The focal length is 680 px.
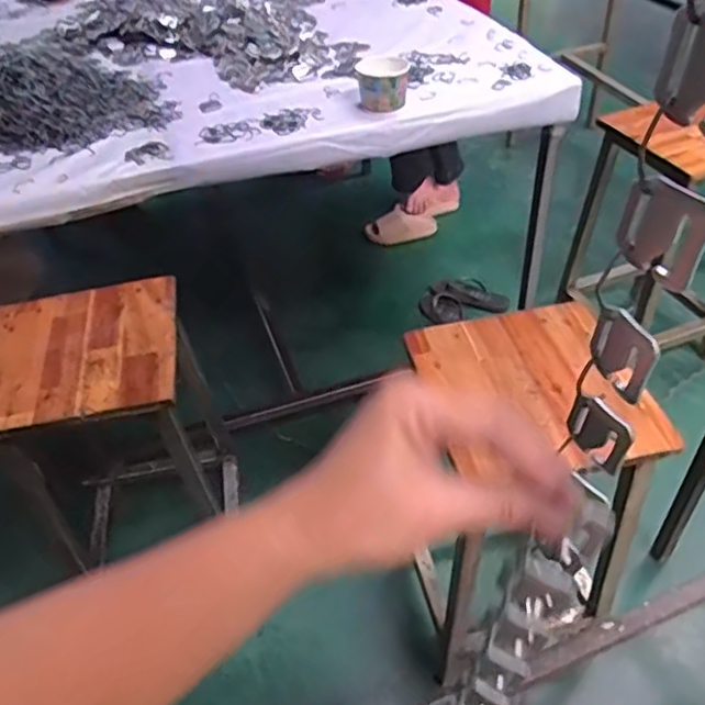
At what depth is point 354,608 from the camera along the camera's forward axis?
4.432 ft

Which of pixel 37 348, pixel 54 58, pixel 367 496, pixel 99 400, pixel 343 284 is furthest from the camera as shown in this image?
pixel 343 284

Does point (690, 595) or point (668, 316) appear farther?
point (668, 316)

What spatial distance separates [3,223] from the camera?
111.8cm

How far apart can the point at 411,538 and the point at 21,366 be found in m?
0.948

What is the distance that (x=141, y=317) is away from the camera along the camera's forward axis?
110.4 cm

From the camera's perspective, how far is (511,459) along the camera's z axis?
0.269 m

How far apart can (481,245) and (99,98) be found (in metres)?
1.479

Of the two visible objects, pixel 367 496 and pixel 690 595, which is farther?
pixel 690 595

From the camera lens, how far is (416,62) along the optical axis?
1400mm

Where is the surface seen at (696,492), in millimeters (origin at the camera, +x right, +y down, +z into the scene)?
(668, 272, 1328)

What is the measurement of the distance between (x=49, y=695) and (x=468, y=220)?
7.644ft

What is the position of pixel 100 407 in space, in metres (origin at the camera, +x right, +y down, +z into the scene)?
(-0.360, 0.079, 0.976)

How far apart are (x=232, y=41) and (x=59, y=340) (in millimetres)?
766

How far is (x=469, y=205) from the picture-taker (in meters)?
2.535

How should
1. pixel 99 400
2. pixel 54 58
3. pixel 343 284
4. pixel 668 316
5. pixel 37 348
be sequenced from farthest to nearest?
pixel 343 284 > pixel 668 316 > pixel 54 58 > pixel 37 348 > pixel 99 400

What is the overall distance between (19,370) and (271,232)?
122.7cm

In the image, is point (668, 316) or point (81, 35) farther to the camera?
point (668, 316)

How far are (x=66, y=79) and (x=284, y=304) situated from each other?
3.373ft

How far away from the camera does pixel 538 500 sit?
0.270 metres

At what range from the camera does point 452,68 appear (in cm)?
135.8

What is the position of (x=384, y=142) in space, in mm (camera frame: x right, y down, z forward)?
(58, -379, 1233)

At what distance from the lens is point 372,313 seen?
2.215m
